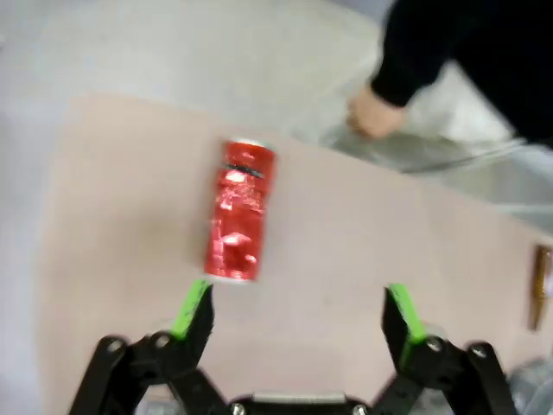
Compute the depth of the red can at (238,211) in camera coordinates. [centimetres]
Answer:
27.9 cm.
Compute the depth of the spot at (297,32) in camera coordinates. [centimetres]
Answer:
125.8 cm.
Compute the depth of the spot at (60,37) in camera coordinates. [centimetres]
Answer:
92.8 cm.
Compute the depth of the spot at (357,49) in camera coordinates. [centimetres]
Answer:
135.5 cm.
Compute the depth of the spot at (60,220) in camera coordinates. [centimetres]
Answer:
26.5 cm.
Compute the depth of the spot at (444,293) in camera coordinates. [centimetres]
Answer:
42.2 cm.
